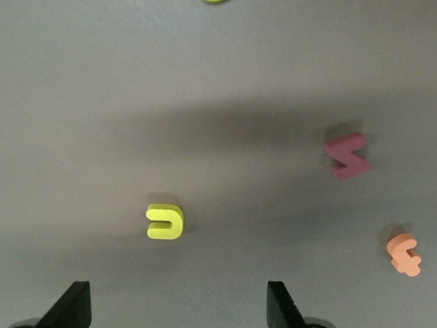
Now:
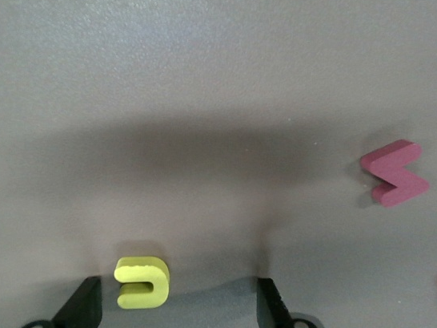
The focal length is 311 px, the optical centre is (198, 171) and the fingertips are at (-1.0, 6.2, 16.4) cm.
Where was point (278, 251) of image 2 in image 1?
[262, 207]
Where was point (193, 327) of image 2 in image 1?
[199, 256]
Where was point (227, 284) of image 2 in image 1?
[224, 227]
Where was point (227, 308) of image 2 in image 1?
[223, 245]
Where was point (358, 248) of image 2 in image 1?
[319, 209]
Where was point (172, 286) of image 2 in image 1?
[185, 226]
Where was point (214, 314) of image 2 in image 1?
[214, 249]
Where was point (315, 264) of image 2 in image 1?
[289, 218]
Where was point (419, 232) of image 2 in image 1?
[365, 200]
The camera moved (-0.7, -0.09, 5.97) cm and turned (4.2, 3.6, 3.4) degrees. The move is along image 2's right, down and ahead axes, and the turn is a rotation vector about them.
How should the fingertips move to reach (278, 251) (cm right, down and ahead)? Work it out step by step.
Match in image 1: (262, 207)
Lens distortion: small
Without the rotation = (262, 207) rotated by (-4.2, -3.6, -3.4) degrees = (245, 227)
Parallax in x = 245 − 278 = -33 px
Pixels from centre = 245 − 198 = 47 px
Depth = (focal length × move right − pixels from centre × move ahead) ÷ parallax = (311 × (-0.7) − 47 × 5.97) ÷ (-33) = (-217.7 − 280.59) ÷ (-33) = -498.29 ÷ (-33) = 15.1 cm
Right of the camera = (x − centre x) × depth ÷ focal length = (278 − 198) × 15.1 ÷ 311 = 3.9 cm
Down from the camera = (y − centre y) × depth ÷ focal length = (251 − 171) × 15.1 ÷ 311 = 3.9 cm
Offset = (right, down, depth) − fingertips = (3.9, 3.9, 15.1) − (-1.0, 6.2, 16.4) = (4.9, -2.3, -1.3) cm
Is that point where the fingertips would close? no
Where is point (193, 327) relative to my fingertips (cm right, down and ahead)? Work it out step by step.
Match in image 1: (199, 256)
Lens distortion: small
Without the rotation = (199, 256) rotated by (-4.2, -3.6, -3.4) degrees = (185, 282)
Parallax in y = 282 − 327 = -45 px
Pixels from centre = 282 − 171 = 111 px
Depth = (focal length × move down − pixels from centre × move ahead) ÷ parallax = (311 × (-0.09) − 111 × 5.97) ÷ (-45) = (-27.99 − 662.67) ÷ (-45) = -690.66 ÷ (-45) = 15.3 cm
Right of the camera = (x − centre x) × depth ÷ focal length = (193 − 198) × 15.3 ÷ 311 = -0.2 cm
Down from the camera = (y − centre y) × depth ÷ focal length = (327 − 171) × 15.3 ÷ 311 = 7.7 cm
Offset = (right, down, depth) − fingertips = (-0.2, 7.7, 15.3) − (-1.0, 6.2, 16.4) = (0.8, 1.5, -1.1) cm
Is that point where the fingertips would close? maybe
